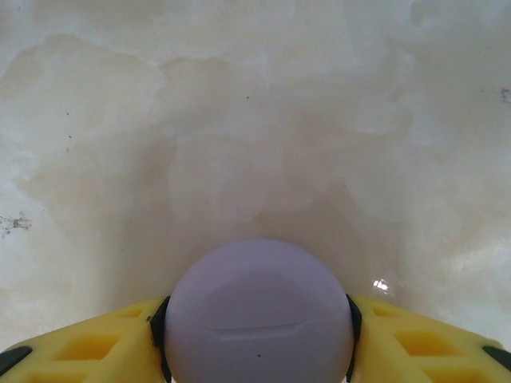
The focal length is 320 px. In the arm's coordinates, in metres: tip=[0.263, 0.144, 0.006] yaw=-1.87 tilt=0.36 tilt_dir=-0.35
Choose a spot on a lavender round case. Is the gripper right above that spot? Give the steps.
Lavender round case: at (257, 303)
Going straight down, the gripper lands at: (257, 313)
Gap right in the picture: about 0.000 m
Gap up in the picture: about 0.011 m
Picture right, in the arm's axes = (cos(yaw), sin(yaw)) = (cos(-1.87), sin(-1.87)) = (-0.295, -0.956)
Picture up, in the arm's axes = (-sin(yaw), cos(yaw)) = (0.956, -0.295)
Move = gap right * picture right + gap up * picture up = 0.000 * (-0.295, -0.956) + 0.011 * (0.956, -0.295) = (0.011, -0.003) m
New position = tip + move = (0.263, 0.144) + (0.011, -0.003) = (0.274, 0.141) m
Length of the move = sqrt(0.011^2 + (-0.003)^2) = 0.011 m
Lined up (within 0.02 m)? 0.011 < 0.02, so yes
